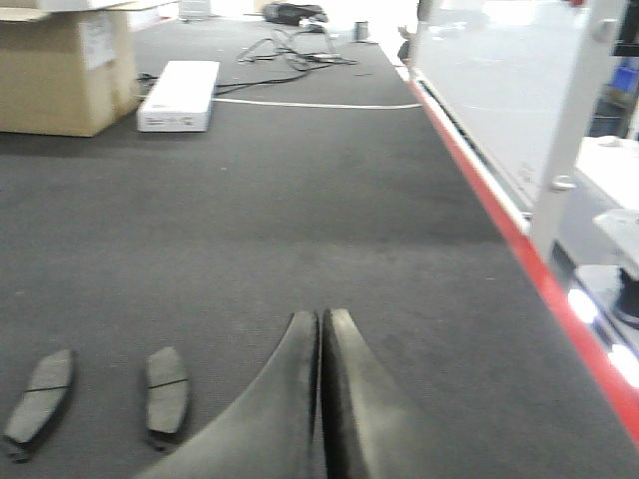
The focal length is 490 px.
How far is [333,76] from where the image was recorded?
1.67 metres

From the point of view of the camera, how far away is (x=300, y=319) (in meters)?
0.12

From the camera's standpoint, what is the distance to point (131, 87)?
1.19 m

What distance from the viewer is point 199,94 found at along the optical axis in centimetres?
119.0

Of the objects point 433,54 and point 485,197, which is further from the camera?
point 433,54

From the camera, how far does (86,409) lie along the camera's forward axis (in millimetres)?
424

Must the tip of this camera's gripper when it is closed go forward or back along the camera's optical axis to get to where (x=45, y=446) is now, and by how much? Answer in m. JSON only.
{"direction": "forward", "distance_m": 0.272}

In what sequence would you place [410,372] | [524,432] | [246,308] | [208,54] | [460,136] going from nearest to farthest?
[524,432]
[410,372]
[246,308]
[460,136]
[208,54]

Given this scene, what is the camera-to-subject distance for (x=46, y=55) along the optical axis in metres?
0.95

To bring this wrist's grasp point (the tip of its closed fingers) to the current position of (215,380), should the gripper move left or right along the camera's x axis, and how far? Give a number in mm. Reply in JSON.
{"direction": "left", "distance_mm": 95}

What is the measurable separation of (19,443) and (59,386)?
0.187 ft

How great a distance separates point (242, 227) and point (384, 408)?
656 mm

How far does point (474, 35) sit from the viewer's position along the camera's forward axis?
3.518 ft

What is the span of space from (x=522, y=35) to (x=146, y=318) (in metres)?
0.71

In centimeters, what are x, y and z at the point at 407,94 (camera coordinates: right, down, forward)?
(26.4, -38.4, 146.5)

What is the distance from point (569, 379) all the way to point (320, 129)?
31.55 inches

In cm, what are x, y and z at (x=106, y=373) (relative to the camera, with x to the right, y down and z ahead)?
(-19.6, 13.9, 46.1)

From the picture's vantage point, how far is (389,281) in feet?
1.99

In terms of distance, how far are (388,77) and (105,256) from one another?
127.9 centimetres

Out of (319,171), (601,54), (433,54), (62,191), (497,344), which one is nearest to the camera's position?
(497,344)

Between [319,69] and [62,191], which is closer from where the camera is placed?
[62,191]

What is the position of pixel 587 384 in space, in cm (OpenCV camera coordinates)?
(25.2, 15.1, 46.6)

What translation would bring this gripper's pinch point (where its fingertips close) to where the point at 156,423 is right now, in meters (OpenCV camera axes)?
(-0.130, 0.130, 0.277)

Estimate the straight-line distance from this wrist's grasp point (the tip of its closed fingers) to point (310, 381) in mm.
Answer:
33

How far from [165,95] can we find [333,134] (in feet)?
1.35

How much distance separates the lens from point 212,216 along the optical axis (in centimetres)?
74.4

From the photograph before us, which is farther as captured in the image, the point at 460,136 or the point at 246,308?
the point at 460,136
